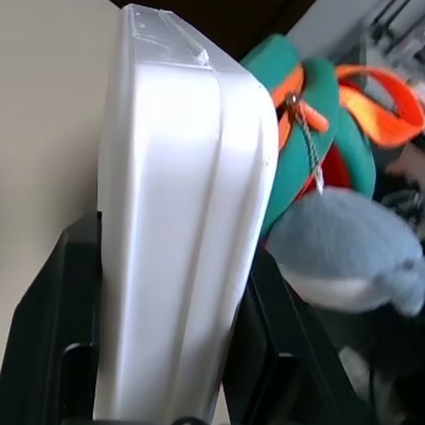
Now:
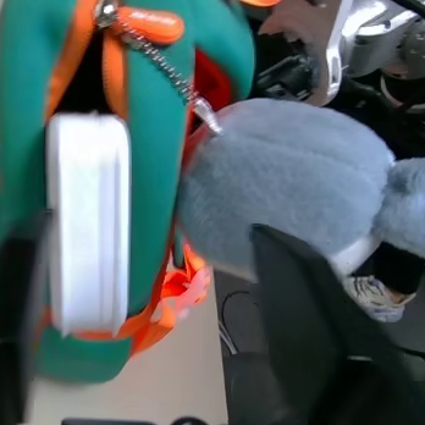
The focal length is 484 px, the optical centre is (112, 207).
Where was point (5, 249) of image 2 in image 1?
on the gripper
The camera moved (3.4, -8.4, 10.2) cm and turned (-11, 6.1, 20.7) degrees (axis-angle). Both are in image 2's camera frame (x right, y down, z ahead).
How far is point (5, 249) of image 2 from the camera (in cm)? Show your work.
Same point in image 1: it moves with the camera, so can't triangulate
Estimated depth: about 10.6 cm
